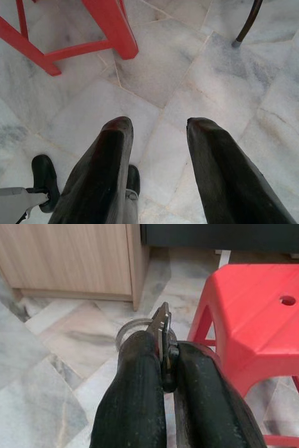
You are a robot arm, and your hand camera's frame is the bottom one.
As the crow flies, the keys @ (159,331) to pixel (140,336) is 1.0 cm.
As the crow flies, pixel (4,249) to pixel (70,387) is 58.0 cm.
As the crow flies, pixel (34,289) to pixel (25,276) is 7.5 cm.
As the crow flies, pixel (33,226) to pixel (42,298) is 38.1 cm.
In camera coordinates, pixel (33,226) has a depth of 87.7 cm.
